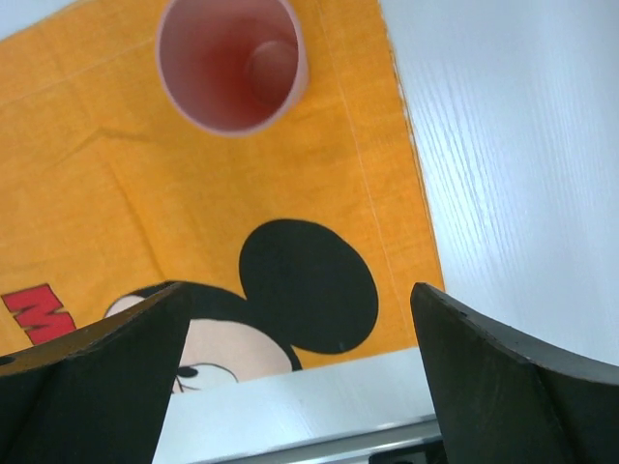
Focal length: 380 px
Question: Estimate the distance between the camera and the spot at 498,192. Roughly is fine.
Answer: 34 centimeters

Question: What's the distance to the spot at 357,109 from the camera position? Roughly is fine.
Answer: 33 centimeters

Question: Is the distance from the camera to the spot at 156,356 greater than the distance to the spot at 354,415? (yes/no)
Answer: No

